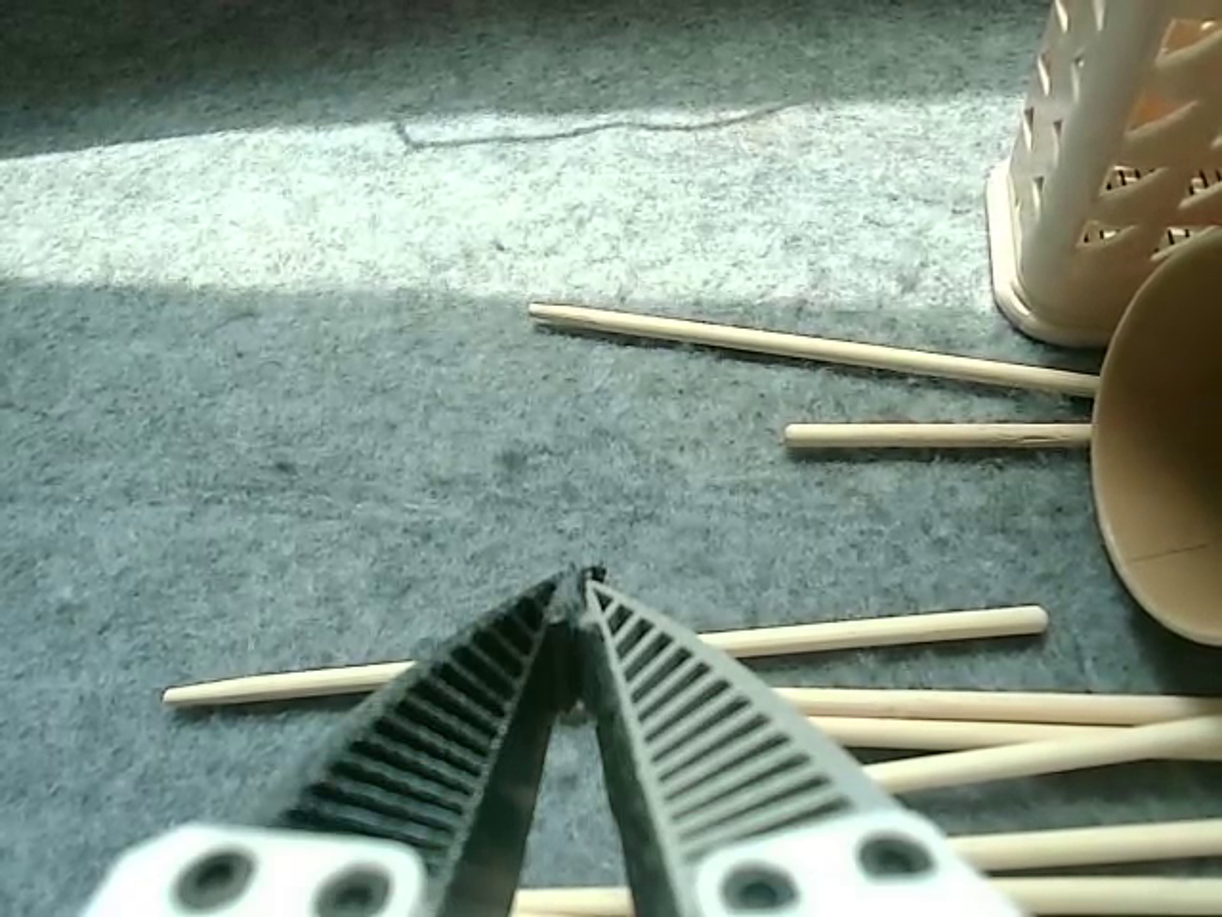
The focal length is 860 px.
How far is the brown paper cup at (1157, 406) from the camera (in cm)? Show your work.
Physical size ≈ 6.9 cm
Edge pixels: (1157, 270), (1157, 618)
Apparent size = 618 - 270 = 348 px
Distance = focal length * physical size / apparent size = 860 * 6.9 / 348 = 17.1 cm
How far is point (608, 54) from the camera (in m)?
0.317
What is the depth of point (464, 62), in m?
0.327
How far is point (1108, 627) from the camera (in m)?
0.177
